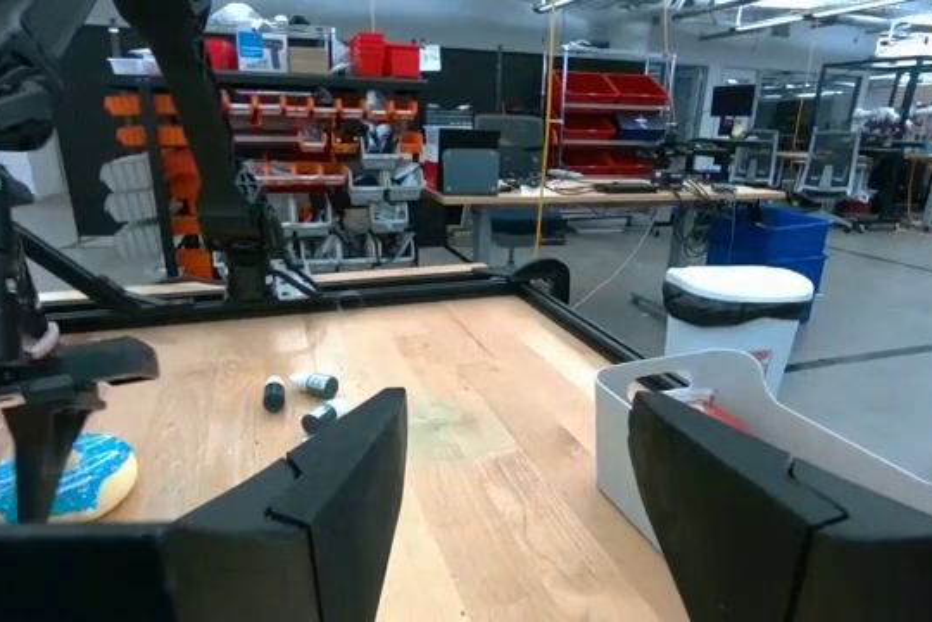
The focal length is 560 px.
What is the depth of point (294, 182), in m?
2.151
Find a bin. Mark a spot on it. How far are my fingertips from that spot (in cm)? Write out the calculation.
Where the fingertips would meet: pixel (517, 412), depth ≈ 10.9 cm
Bin: pixel (737, 304), depth ≈ 161.8 cm
Forward = object depth - fingertip depth = 161.8 - 10.9 = 150.9 cm
Right of the fingertips ≈ 78.3 cm
Down from the fingertips ≈ -5.2 cm
Distance = √(forward² + right² + down²) = √(150.9² + 78.3² + (-5.2)²) = 170.1 cm
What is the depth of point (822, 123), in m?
4.867
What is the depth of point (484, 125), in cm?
237.4
